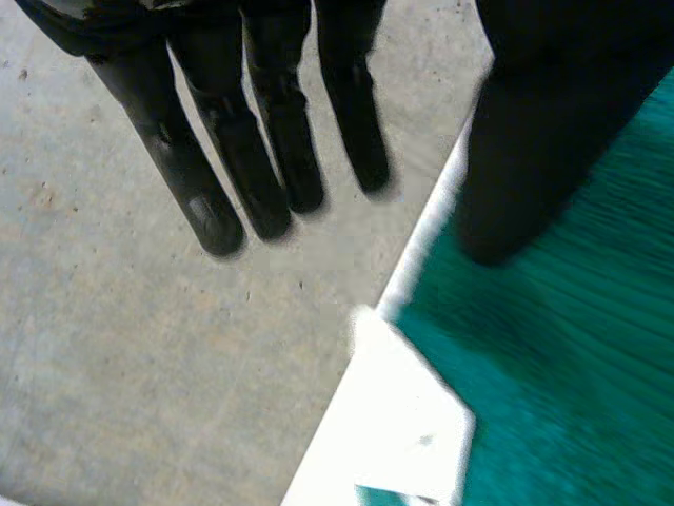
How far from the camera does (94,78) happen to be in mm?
477

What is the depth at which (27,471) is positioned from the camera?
473 millimetres

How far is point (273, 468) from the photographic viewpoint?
0.516 meters

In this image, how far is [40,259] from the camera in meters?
0.471

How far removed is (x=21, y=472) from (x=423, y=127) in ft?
2.088

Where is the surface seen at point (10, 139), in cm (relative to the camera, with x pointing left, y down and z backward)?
(37.1, -13.2, -46.4)

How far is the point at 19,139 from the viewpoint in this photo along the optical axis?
465 mm

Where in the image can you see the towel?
[569, 349]

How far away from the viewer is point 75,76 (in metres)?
0.473

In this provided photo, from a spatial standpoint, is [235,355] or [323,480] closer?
[323,480]

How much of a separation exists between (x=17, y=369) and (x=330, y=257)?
1.257 ft

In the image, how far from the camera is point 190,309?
0.498 metres

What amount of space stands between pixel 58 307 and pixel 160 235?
0.141 meters

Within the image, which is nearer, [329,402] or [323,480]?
[323,480]

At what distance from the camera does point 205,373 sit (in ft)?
1.646

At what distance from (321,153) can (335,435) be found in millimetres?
332

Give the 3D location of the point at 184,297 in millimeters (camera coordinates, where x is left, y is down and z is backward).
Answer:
(184, 50, -496)
